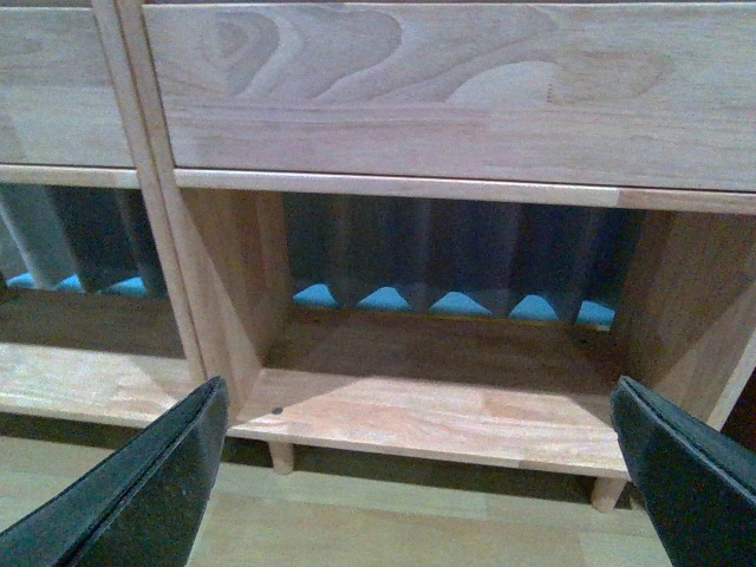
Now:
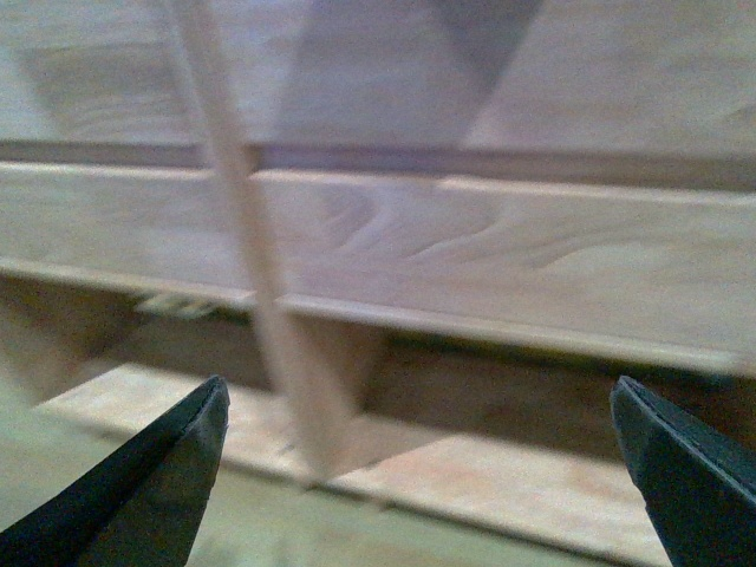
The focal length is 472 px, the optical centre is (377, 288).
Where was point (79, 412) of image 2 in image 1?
out of view
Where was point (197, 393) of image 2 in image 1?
on the gripper
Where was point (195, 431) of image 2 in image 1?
on the gripper
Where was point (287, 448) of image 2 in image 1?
hidden
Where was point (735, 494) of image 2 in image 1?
on the gripper
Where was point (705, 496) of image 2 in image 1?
on the gripper
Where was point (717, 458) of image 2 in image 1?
on the gripper
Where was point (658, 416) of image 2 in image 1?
on the gripper
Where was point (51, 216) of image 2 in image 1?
out of view
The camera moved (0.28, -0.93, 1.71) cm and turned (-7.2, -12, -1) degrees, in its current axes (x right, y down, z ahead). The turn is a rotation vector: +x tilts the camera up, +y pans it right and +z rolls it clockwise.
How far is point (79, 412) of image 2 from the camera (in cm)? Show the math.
In image 1: out of view, so can't triangulate
Depth by eye ≈ 94.2 cm
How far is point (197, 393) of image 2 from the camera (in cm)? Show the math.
In image 1: it moves with the camera, so can't triangulate
Depth by eye ≈ 9.2 cm
